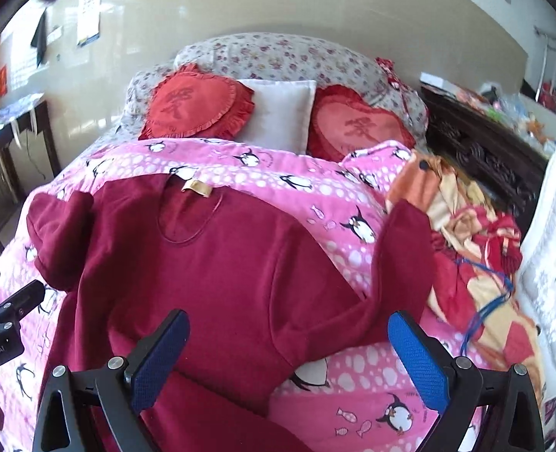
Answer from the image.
pink penguin bedspread position in the image = column 379, row 394
the white pillow camera range (cm) = 72.0
dist point column 344, row 264 to point column 177, row 177 (cm) = 28.0
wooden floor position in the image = no wooden floor visible
spatial distance point column 360, row 131 to point column 276, row 432 (cm) = 84.8
